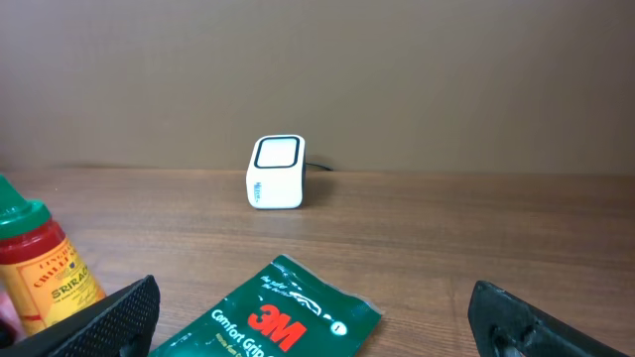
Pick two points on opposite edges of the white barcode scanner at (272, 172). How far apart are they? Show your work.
Physical size: about 9.3 cm
Opposite edges: (247, 172), (305, 172)
Apparent size = 305 - 247 = 58 px
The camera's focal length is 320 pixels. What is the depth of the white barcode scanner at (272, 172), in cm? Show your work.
Depth = focal length * physical size / apparent size = 320 * 9.3 / 58 = 51.3 cm
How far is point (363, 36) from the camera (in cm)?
53.1
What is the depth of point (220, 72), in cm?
60.6
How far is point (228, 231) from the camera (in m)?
0.473
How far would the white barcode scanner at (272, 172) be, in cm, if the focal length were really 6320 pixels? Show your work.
Depth = focal length * physical size / apparent size = 6320 * 9.3 / 58 = 1013.4 cm
